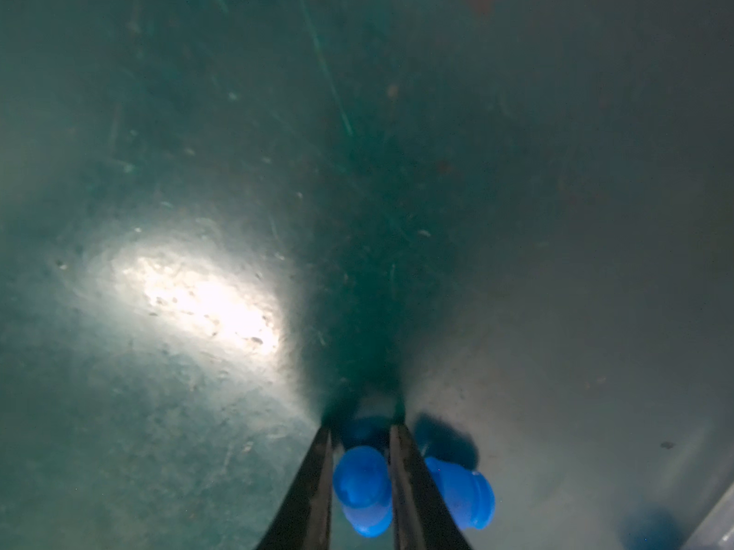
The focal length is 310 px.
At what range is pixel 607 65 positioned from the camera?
0.063 metres

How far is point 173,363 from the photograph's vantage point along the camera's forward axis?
0.086 meters

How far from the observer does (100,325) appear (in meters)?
0.081

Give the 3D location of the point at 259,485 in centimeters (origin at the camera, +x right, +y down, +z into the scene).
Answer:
(-3.6, 6.5, 10.3)

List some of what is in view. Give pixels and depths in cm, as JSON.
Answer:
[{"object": "blue stopper", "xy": [362, 478], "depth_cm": 8.2}]

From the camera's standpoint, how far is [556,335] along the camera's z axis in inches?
3.33

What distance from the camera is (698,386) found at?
0.091 m

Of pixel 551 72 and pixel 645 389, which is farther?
pixel 645 389

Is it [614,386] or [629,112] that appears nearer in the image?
[629,112]

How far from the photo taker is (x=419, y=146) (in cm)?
6.7

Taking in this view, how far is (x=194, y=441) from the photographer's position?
3.78 inches

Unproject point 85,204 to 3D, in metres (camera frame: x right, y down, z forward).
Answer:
(-0.065, -0.015, 0.070)

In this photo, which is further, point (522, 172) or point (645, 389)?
point (645, 389)

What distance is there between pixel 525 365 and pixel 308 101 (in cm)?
8.3

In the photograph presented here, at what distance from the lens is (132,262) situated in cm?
7.5

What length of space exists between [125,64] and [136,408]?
85 millimetres

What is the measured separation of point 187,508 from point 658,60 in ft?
0.561

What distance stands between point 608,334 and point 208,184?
0.106 m
